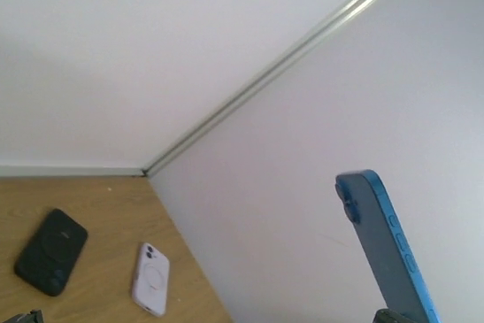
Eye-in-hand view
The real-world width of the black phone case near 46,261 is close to seven centimetres.
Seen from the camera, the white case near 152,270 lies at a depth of sixty-nine centimetres.
